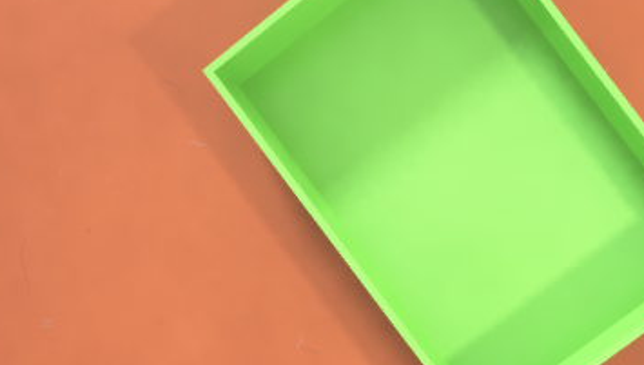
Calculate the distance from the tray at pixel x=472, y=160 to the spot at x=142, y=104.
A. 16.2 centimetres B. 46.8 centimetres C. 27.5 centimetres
A.
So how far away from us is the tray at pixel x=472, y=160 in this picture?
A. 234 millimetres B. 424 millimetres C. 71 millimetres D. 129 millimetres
B.
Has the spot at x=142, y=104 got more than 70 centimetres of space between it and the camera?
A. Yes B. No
B.
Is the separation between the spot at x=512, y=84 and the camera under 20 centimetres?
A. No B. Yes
A.
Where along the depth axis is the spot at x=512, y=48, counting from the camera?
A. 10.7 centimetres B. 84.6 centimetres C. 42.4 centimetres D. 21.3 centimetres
C.
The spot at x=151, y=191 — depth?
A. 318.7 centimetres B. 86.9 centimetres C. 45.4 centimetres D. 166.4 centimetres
C.
